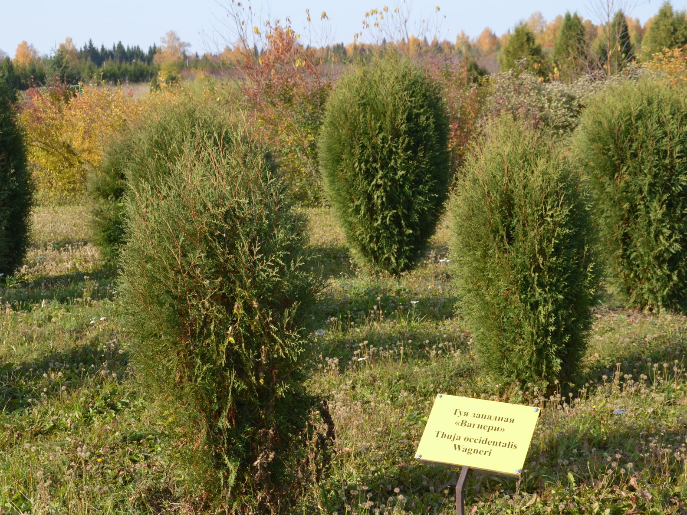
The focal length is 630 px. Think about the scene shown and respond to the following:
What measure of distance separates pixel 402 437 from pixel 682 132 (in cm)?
534

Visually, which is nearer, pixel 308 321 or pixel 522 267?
pixel 308 321

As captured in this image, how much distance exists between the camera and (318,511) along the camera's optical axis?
128 inches

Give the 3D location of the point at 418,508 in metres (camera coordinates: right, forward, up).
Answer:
(0.40, 3.33, -1.34)

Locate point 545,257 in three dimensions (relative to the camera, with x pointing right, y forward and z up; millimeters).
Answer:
(1533, 4770, -3)

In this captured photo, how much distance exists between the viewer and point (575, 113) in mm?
19126

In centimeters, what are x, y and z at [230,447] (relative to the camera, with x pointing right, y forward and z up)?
(-53, 292, -89)

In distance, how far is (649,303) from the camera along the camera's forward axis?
25.5 feet

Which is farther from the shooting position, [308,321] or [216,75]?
[216,75]

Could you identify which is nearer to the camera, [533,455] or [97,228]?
[533,455]

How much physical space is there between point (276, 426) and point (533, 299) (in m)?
2.57

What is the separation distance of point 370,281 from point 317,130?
26.8ft

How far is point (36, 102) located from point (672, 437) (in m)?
20.0

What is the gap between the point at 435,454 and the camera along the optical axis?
288 cm

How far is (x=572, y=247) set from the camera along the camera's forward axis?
486cm

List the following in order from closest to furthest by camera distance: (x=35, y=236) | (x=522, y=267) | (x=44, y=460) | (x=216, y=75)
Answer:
1. (x=44, y=460)
2. (x=522, y=267)
3. (x=35, y=236)
4. (x=216, y=75)

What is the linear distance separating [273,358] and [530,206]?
267 cm

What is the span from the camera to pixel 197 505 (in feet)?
9.94

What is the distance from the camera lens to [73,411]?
4.57 metres

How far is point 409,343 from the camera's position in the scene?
6.06 meters

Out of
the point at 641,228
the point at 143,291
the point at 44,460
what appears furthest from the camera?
the point at 641,228

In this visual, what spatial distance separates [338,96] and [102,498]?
6.63 meters

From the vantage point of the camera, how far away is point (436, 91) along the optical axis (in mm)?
9201
